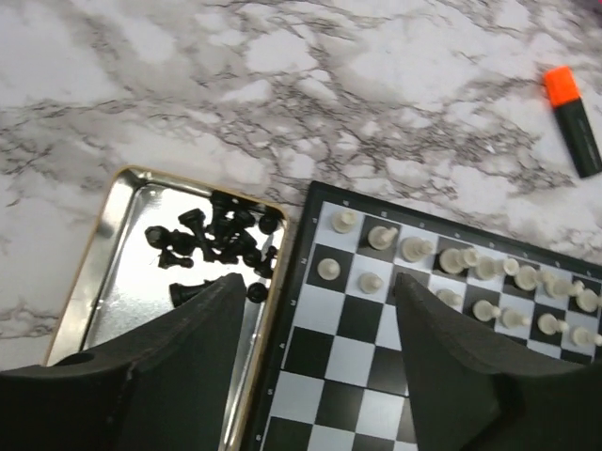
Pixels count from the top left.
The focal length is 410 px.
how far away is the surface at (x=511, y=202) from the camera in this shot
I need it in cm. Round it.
35 centimetres

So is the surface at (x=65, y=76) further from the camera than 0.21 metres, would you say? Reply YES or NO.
YES

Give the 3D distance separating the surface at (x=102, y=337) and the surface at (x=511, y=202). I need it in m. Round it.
0.34 metres

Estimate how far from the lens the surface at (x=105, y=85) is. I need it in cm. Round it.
32 centimetres

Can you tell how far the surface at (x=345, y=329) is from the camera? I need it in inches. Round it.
12 inches

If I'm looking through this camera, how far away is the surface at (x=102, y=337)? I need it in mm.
296 millimetres

